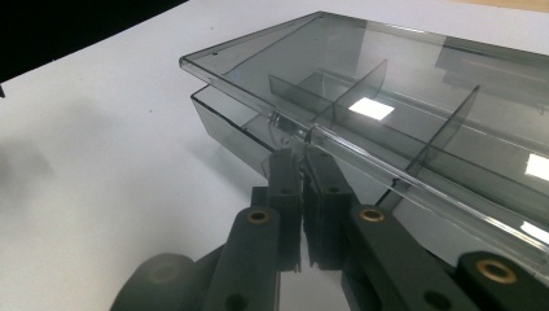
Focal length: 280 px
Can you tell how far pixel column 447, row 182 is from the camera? The camera is 5.6 in from pixel column 447, row 182.
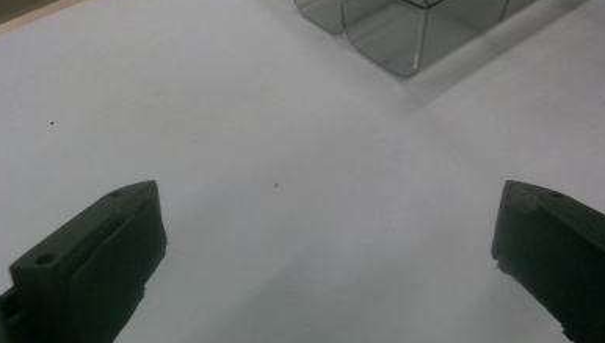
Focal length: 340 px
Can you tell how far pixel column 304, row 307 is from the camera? The camera is 5.0 in from pixel column 304, row 307.
